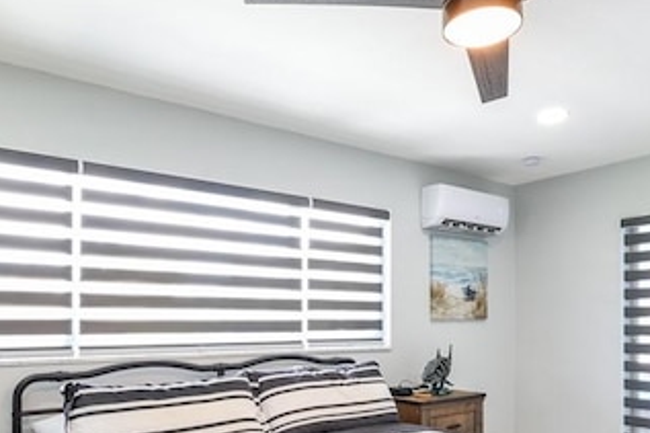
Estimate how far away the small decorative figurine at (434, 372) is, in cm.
395.9
